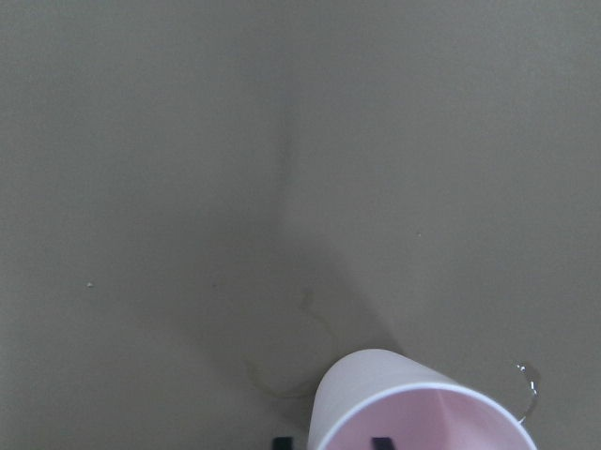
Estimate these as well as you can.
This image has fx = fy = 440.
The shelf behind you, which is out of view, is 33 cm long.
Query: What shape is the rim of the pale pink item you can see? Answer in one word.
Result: Round
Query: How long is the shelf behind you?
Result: The shelf behind me is 33 cm long.
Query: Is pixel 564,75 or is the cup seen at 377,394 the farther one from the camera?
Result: pixel 564,75
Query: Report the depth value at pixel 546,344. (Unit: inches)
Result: about 8.6 inches
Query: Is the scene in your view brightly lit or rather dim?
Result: The scene is rather dim, with soft shadows on the grey surface.
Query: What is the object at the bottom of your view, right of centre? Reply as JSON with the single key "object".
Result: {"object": "cup"}
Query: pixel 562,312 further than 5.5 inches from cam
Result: yes
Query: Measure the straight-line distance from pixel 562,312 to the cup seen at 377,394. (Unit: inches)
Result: about 4.6 inches
